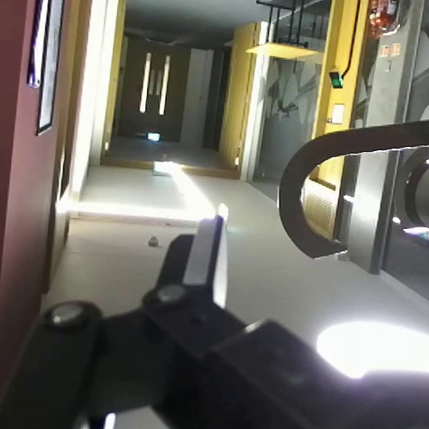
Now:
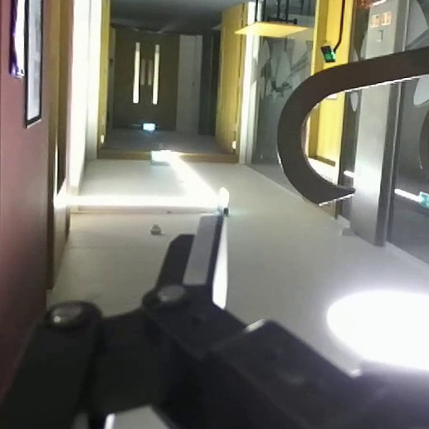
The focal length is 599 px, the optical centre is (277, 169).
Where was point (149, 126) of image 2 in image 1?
[154, 136]
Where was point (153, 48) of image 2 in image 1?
[163, 59]
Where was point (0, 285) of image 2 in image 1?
[1, 288]
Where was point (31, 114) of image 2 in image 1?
[43, 122]
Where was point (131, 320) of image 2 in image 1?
on the gripper
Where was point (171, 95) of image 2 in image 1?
[178, 106]
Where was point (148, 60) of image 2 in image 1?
[158, 71]
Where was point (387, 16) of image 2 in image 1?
[396, 47]
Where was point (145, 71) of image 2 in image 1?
[154, 82]
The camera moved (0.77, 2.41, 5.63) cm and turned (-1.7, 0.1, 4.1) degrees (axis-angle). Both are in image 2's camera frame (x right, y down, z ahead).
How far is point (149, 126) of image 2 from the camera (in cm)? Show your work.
In image 1: (154, 136)
Lens distortion: small
Corrected for the turn = (154, 136) rotated by (1.7, -0.1, -4.1) degrees = (150, 127)
Parallax in x = 150 - 149 = 1 px, too small to triangulate
Depth by eye ≈ 845.7 cm
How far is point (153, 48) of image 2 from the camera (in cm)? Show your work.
In image 1: (163, 59)
Lens distortion: small
Corrected for the turn = (163, 59) rotated by (1.7, -0.1, -4.1) degrees = (153, 49)
Parallax in y = 49 - 48 = 1 px, too small to triangulate
Depth by eye ≈ 831.8 cm
